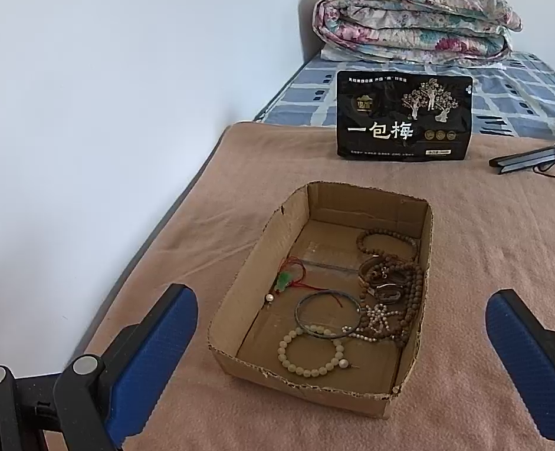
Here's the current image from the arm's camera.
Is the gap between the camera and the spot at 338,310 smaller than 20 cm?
Nope.
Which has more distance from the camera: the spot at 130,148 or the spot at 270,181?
The spot at 270,181.
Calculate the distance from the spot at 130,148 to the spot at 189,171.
16.2 cm.
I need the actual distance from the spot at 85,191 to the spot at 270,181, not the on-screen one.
29.5 cm.
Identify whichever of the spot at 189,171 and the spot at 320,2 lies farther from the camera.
The spot at 320,2.
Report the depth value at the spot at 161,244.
48.4 cm.
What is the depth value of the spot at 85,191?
38.4 cm.
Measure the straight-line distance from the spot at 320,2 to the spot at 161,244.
95.8 cm.
